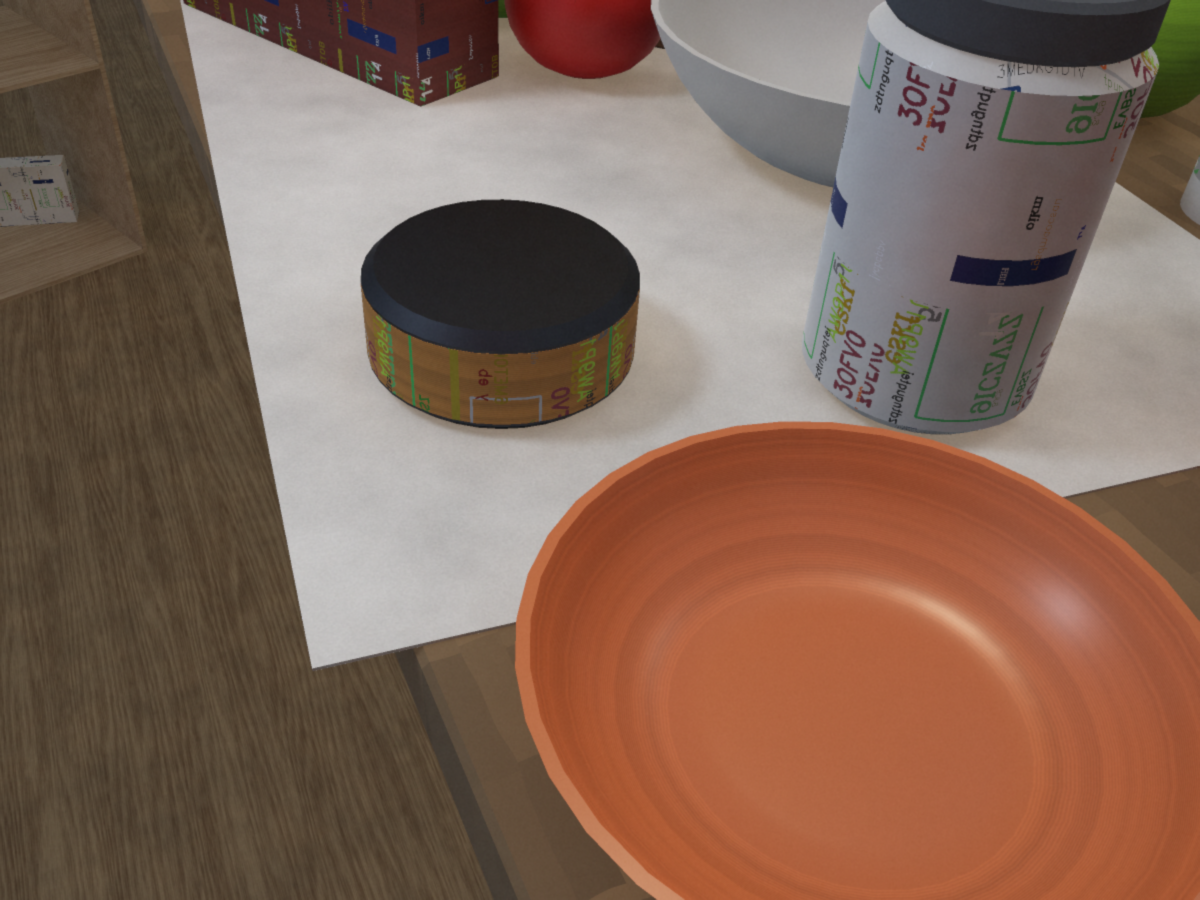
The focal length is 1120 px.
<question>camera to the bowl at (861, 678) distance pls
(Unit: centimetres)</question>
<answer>About 26.3 cm.</answer>
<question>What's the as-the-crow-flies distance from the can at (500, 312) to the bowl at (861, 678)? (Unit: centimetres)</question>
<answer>About 14.0 cm.</answer>
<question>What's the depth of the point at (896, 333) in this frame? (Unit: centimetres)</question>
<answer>About 31.8 cm.</answer>
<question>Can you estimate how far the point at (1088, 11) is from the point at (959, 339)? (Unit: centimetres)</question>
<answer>About 9.0 cm.</answer>
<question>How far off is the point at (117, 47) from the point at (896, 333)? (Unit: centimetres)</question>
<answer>About 240.0 cm.</answer>
